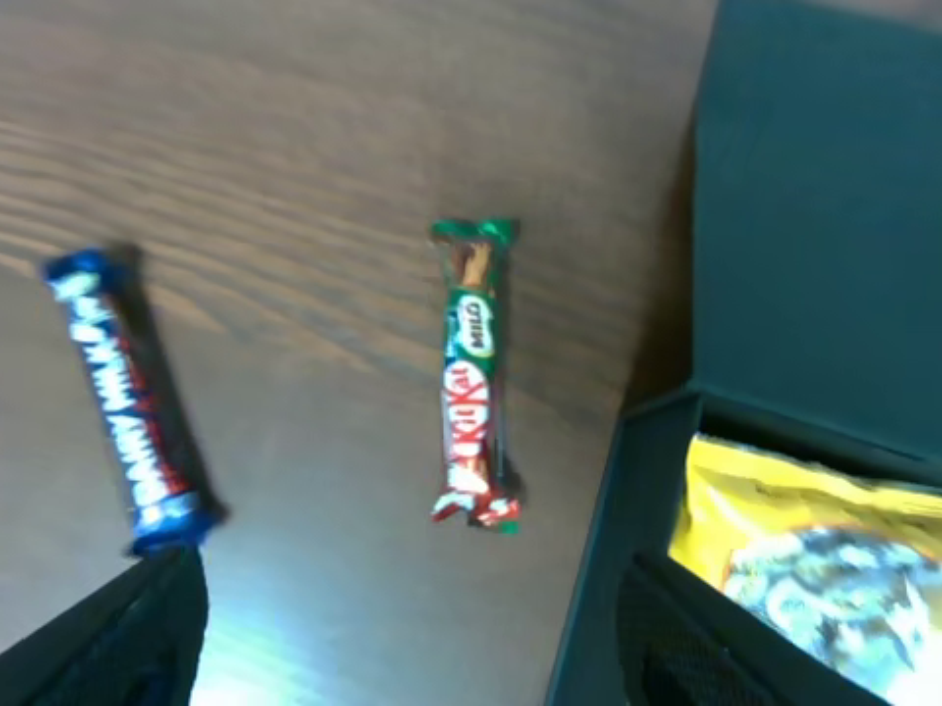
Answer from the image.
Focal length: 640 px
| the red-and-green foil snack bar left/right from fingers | 2.9 centimeters right. |
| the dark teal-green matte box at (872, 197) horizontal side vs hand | Right. |
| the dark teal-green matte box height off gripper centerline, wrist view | 1.0 centimeters up. |
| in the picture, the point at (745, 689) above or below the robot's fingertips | Below. |
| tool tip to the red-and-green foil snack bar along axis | 16.7 centimeters. |
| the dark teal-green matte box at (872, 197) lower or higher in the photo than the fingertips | Higher. |
